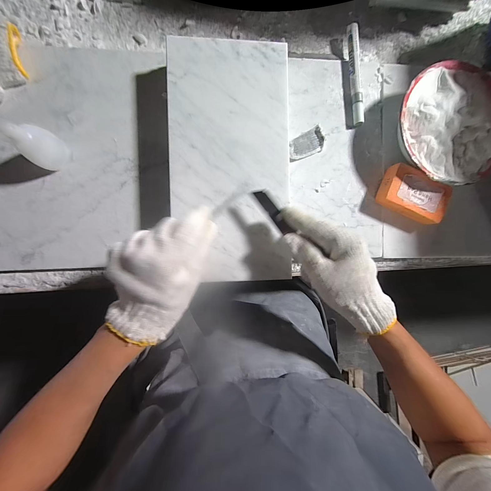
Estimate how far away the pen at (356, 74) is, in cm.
34.9
